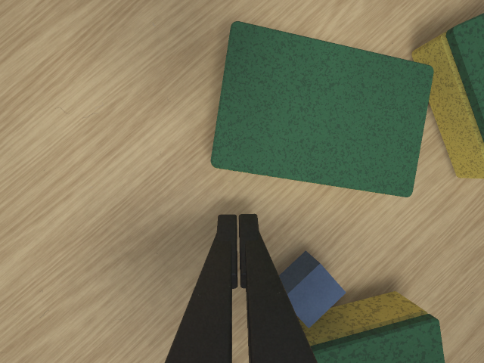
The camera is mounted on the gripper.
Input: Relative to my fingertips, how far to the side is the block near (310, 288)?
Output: Right 3.9 centimetres
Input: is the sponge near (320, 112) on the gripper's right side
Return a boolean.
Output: True
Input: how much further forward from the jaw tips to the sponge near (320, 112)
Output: 2.5 centimetres
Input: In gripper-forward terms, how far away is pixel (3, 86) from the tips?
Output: 4.1 centimetres
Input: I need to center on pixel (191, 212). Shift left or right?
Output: Left
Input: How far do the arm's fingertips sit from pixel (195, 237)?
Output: 3.2 centimetres
